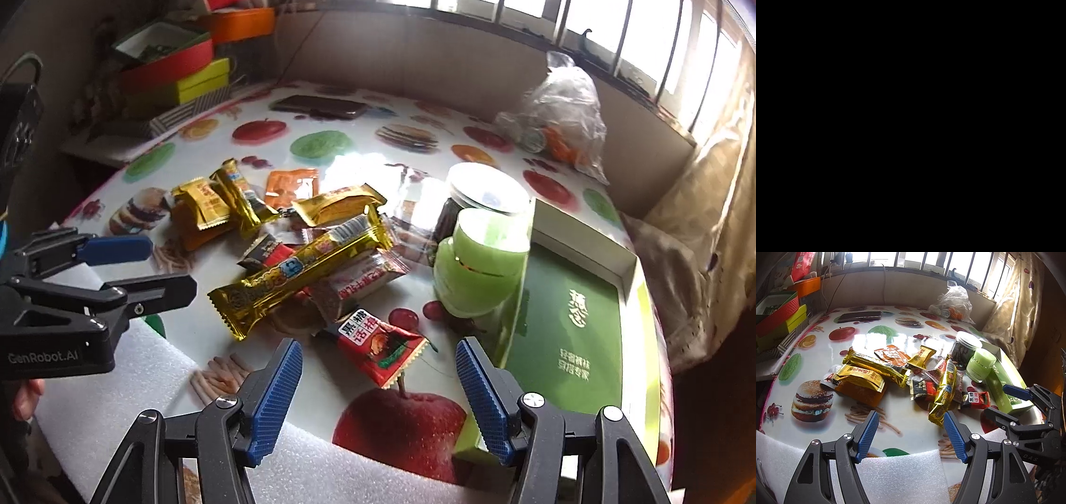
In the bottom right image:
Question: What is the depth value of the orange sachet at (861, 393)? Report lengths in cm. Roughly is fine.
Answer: 17cm

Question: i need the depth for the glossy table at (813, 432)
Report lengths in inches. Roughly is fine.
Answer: 5in

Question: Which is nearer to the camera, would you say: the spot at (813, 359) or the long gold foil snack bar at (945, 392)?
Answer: The long gold foil snack bar at (945, 392)

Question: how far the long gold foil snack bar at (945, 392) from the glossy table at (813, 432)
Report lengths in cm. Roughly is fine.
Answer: 21cm

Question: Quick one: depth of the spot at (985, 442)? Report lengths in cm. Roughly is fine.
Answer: 6cm

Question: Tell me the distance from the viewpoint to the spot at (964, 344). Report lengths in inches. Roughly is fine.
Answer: 9in

